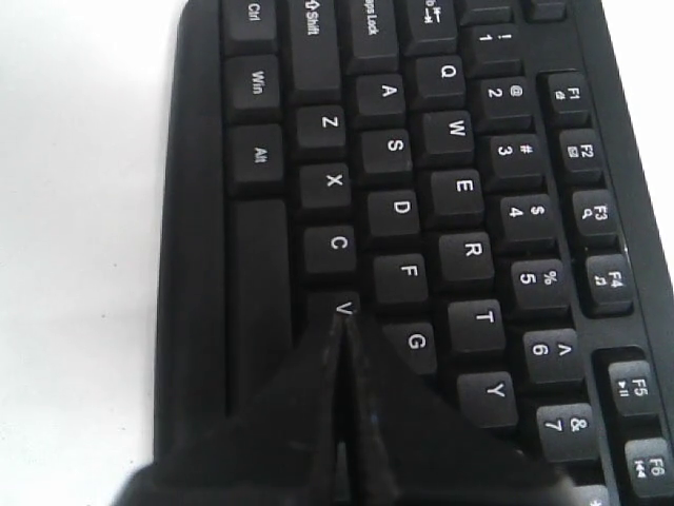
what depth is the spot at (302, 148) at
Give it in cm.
Roughly 15.4 cm.
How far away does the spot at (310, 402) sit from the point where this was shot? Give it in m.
Roughly 0.076 m.
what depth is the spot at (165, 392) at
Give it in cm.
14.2 cm.
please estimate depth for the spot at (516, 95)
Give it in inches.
Around 6.3 in.
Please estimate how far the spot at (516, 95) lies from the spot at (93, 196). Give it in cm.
Around 13.8 cm.
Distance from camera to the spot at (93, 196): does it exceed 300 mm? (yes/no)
no
